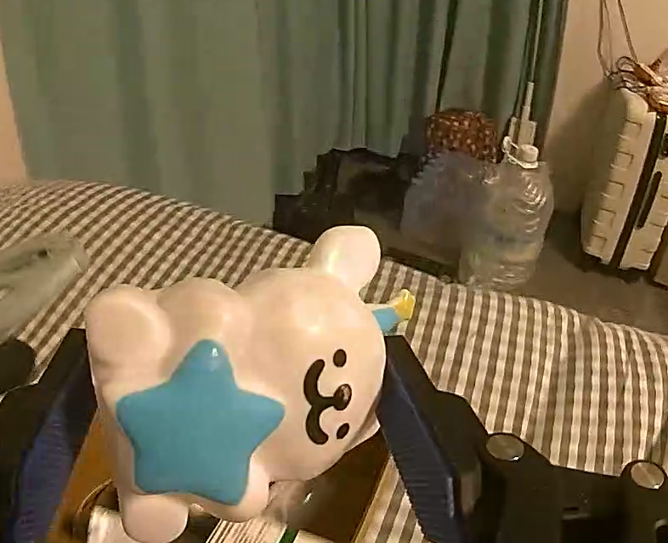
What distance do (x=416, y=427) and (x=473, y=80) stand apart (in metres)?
2.245

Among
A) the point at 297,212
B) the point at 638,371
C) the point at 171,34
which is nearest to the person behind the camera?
the point at 638,371

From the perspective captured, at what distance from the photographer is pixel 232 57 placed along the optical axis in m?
1.274

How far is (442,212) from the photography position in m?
1.777

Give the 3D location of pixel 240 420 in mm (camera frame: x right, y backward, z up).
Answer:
(-15, -86, -25)

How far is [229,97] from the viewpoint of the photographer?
1.334 metres

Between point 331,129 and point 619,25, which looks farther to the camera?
point 331,129

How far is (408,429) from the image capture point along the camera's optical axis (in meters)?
0.095

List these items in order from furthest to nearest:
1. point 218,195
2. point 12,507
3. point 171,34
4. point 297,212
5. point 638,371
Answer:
point 297,212, point 218,195, point 171,34, point 638,371, point 12,507

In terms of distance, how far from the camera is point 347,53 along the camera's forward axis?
2.062 metres

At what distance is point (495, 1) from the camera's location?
73.17 inches

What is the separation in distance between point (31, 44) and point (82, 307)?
49.2cm

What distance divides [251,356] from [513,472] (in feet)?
0.160

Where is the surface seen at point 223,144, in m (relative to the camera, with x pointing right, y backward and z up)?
(-0.303, -1.408, 0.352)

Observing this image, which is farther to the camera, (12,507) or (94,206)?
(94,206)

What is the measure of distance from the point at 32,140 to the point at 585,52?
1.882m

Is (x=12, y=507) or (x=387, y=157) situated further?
(x=387, y=157)

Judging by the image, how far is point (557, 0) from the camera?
168.6 cm

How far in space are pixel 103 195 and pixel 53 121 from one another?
0.299 metres

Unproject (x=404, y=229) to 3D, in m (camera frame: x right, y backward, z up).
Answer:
(0.255, -1.890, 0.149)

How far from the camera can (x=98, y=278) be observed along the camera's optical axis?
58.0cm

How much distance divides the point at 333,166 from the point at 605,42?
124.6cm

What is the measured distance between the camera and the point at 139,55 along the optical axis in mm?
999
